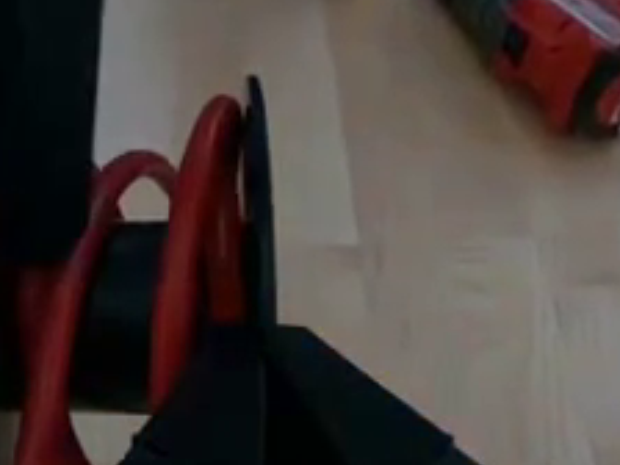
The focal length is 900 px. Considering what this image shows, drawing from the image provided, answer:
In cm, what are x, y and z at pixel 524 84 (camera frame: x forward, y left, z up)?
(48.8, -10.9, 7.7)

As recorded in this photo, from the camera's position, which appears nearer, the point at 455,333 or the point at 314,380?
the point at 314,380

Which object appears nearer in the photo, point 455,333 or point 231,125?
point 231,125

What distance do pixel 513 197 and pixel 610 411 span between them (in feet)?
0.37

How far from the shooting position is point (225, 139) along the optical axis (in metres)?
0.12

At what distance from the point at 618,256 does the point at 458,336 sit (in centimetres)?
9.6

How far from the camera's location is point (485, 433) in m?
0.40

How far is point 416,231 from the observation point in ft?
1.48

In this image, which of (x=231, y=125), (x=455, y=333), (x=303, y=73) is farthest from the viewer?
(x=303, y=73)

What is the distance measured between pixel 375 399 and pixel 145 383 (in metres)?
0.04

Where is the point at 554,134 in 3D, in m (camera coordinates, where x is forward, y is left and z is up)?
(0.496, -0.126, 0.052)

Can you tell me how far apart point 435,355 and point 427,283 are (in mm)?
37

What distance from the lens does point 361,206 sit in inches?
17.85

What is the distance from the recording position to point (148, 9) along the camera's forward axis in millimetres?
509

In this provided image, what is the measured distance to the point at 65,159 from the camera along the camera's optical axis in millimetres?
103

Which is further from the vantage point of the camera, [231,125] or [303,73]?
[303,73]

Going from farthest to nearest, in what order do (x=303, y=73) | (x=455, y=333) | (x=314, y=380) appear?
(x=303, y=73) > (x=455, y=333) > (x=314, y=380)

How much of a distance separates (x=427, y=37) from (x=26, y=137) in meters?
0.45

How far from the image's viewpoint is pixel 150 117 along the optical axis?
46.6cm

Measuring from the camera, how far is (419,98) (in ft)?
1.64

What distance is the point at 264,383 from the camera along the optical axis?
0.289 ft

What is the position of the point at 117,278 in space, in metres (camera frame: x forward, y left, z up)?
(0.113, 0.025, -0.006)
